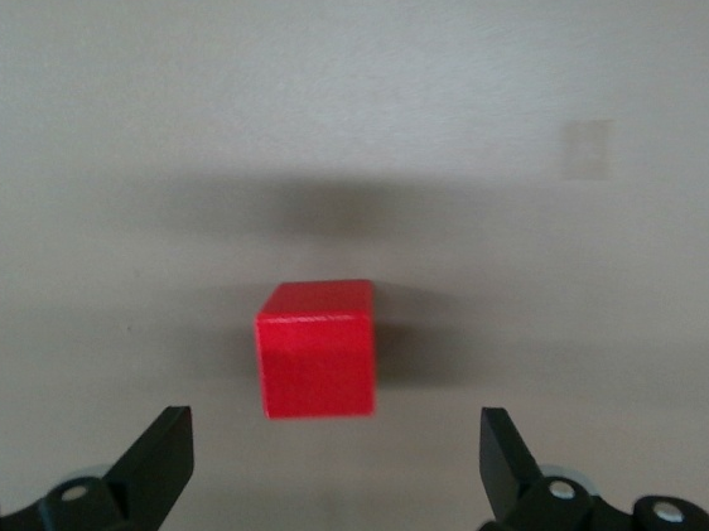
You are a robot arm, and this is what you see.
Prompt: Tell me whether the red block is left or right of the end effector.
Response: left

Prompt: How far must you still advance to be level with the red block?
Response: about 4 centimetres

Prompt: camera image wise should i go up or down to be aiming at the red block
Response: up

